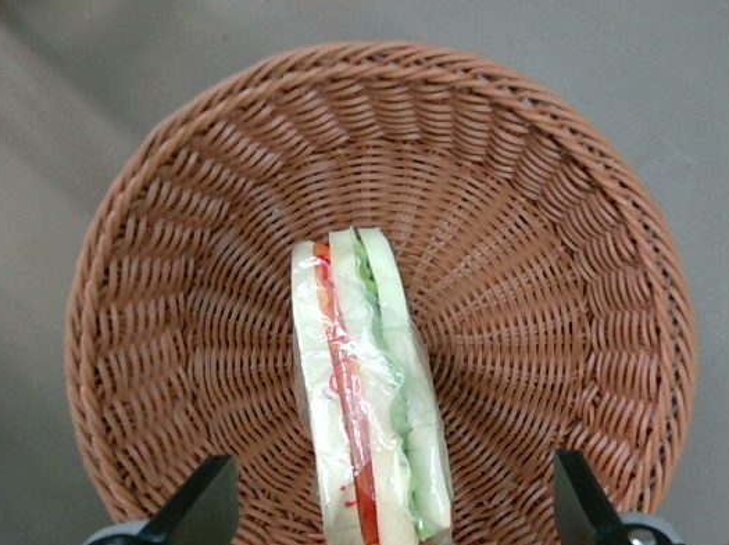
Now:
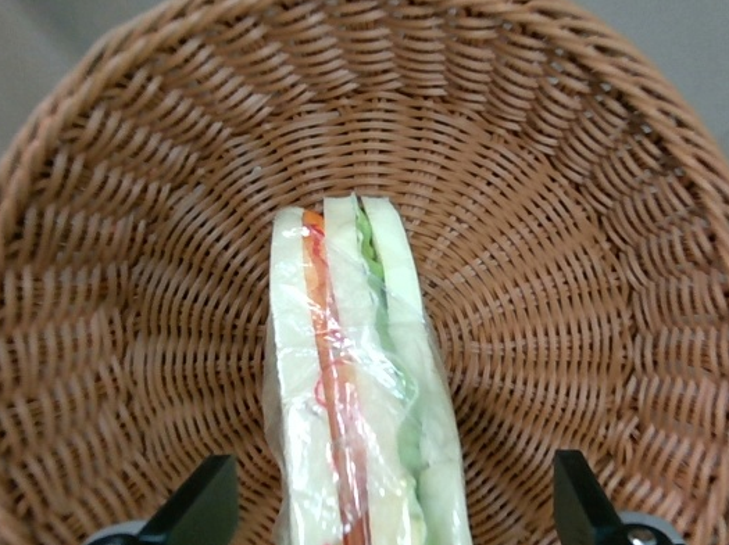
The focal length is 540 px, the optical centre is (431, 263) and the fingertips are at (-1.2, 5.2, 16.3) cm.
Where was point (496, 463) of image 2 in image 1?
[485, 430]
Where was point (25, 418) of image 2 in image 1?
[122, 416]
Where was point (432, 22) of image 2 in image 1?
[400, 90]
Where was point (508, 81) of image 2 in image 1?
[466, 126]
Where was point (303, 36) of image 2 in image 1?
[302, 109]
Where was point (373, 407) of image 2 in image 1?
[371, 391]
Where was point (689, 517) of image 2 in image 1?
[634, 462]
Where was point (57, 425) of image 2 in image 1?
[145, 421]
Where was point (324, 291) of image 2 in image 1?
[332, 307]
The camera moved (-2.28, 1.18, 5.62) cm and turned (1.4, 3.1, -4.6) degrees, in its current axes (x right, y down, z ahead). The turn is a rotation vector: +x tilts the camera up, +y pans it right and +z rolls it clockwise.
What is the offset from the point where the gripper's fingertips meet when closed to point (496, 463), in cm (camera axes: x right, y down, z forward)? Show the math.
In image 1: (485, 430)
Lens distortion: small
Corrected for the turn = (485, 430) rotated by (-1.4, -3.1, 4.6) degrees = (442, 447)
Shift in x = 442 - 496 = -54 px
Pixels from centre = 442 - 431 = 11 px
Depth = (focal length × move right - pixels from centre × move ahead) / shift = (540 × (-2.28) - 11 × 5.62) / (-54) = (-1231.2 - 61.82) / (-54) = -1293.02 / (-54) = 23.9 cm
Right of the camera = (x - centre x) × depth / focal length = (496 - 431) × 23.9 / 540 = 2.9 cm
Down from the camera = (y - centre y) × depth / focal length = (463 - 263) × 23.9 / 540 = 8.9 cm
From the fingertips = (right, down, depth) - fingertips = (2.9, 8.9, 23.9) - (-1.2, 5.2, 16.3) = (4.1, 3.7, 7.6) cm
If I closed now, would that point be between the fingertips? no
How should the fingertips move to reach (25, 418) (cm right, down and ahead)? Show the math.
In image 1: (122, 416)
Lens distortion: small
Corrected for the turn = (122, 416) rotated by (-1.4, -3.1, 4.6) degrees = (67, 408)
Shift in x = 67 - 25 = 42 px
Pixels from centre = 67 - 431 = -364 px
Depth = (focal length × move right - pixels from centre × move ahead) / shift = (540 × (-2.28) - (-364) × 5.62) / 42 = (-1231.2 - (-2045.68)) / 42 = 814.48 / 42 = 19.4 cm
Right of the camera = (x - centre x) × depth / focal length = (25 - 431) × 19.4 / 540 = -14.6 cm
Down from the camera = (y - centre y) × depth / focal length = (418 - 263) × 19.4 / 540 = 5.6 cm
From the fingertips = (right, down, depth) - fingertips = (-14.6, 5.6, 19.4) - (-1.2, 5.2, 16.3) = (-13.4, 0.4, 3.1) cm
If I closed now, would that point be between the fingertips? no
